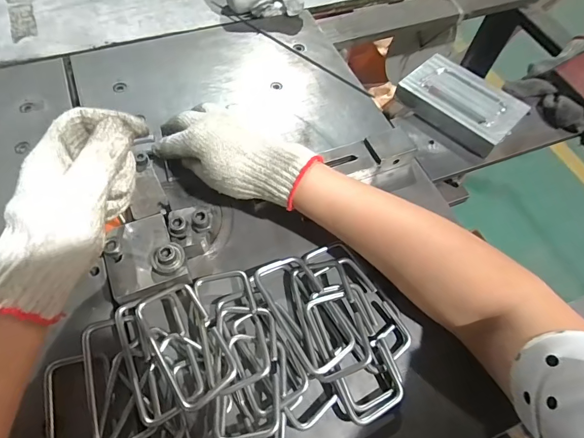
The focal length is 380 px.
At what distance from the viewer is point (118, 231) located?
1.148 ft

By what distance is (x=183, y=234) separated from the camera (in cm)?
35.3

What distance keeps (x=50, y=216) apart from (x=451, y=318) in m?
0.315

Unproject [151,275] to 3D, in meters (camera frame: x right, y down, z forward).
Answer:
(-0.123, 0.050, 0.332)

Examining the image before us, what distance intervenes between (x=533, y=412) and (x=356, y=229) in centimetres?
18.2

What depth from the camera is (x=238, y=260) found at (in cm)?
38.1

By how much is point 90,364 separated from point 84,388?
0.060 feet

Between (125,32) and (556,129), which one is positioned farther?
(125,32)

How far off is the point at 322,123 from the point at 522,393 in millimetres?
348

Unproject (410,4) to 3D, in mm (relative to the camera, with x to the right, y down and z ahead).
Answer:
(194, -353, 626)

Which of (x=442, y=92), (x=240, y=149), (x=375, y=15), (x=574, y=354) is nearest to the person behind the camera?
(x=574, y=354)

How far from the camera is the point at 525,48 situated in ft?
2.495

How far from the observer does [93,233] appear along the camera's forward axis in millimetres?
264

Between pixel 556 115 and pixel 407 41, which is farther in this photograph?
pixel 407 41

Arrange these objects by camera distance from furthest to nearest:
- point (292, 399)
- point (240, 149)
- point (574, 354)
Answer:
point (240, 149), point (292, 399), point (574, 354)

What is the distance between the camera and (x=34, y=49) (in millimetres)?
518

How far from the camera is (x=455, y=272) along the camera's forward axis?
308mm

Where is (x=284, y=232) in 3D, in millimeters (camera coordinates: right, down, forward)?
(-8, 14, 392)

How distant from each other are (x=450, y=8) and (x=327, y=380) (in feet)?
2.124

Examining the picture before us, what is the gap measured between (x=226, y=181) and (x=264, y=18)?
1.170 feet

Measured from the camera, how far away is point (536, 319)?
0.288m

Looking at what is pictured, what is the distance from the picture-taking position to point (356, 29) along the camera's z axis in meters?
0.610

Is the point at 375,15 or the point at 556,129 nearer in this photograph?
the point at 556,129
